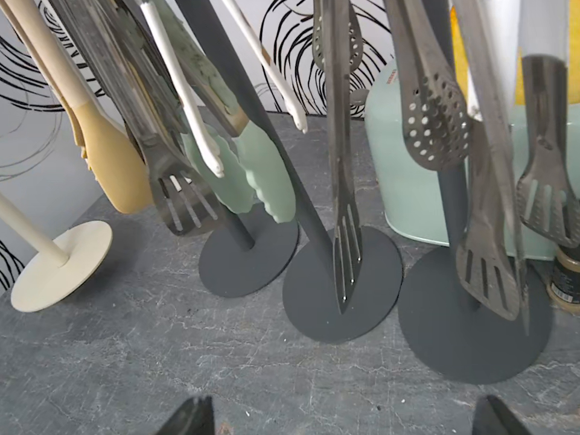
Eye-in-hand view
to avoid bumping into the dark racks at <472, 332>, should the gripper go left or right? Left
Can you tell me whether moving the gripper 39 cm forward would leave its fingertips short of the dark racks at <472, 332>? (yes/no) No
